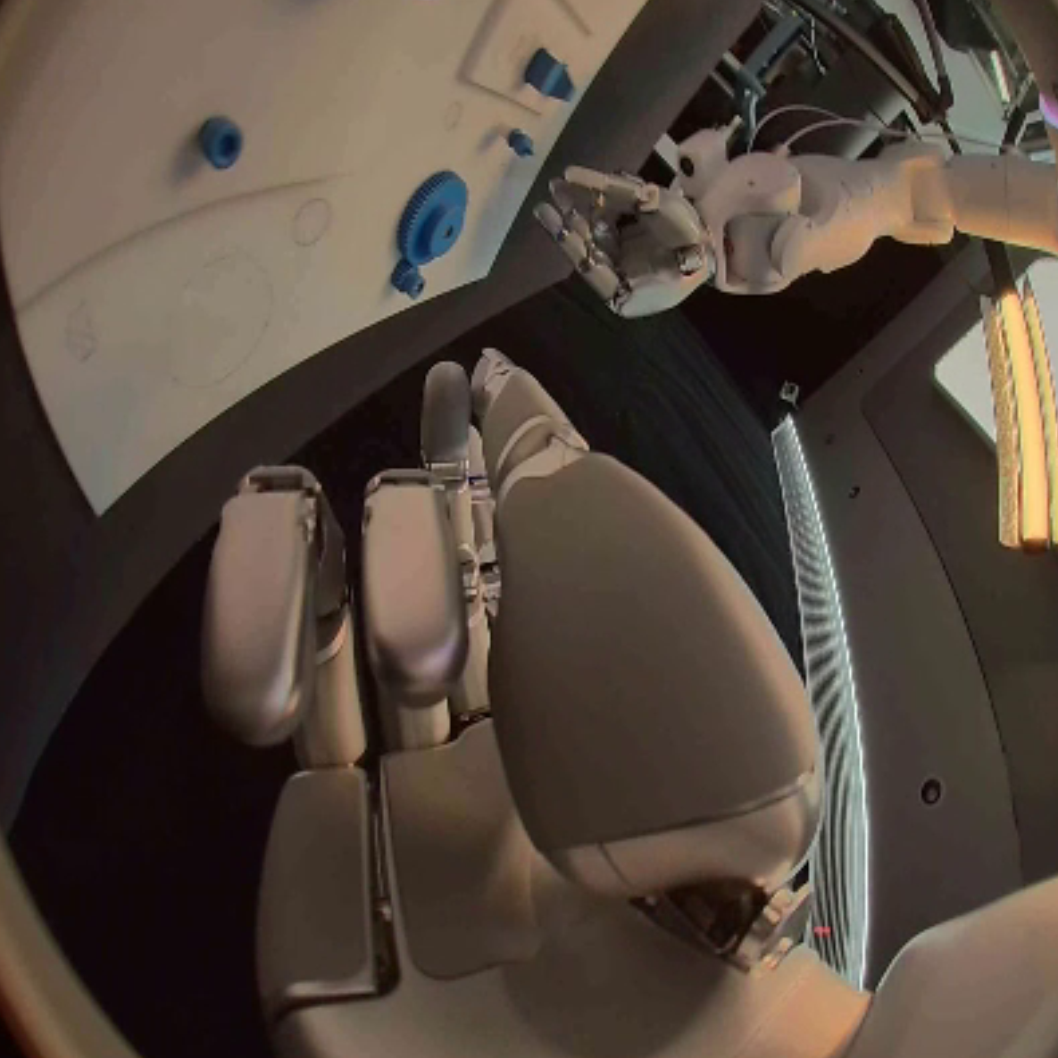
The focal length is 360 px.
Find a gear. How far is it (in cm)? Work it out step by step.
Location: (435, 212)
Opposite edges: (405, 261), (460, 179)
Span in pixels = √((460 - 405)² + (261 - 179)²) = 99 px
Actual span ≈ 6.1 cm
Depth = focal length · actual span / span in pixels = 360 · 6.1 / 99 = 22.2 cm
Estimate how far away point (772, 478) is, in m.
2.450
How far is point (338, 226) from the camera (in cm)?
15.6
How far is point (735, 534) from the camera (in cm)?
160.0
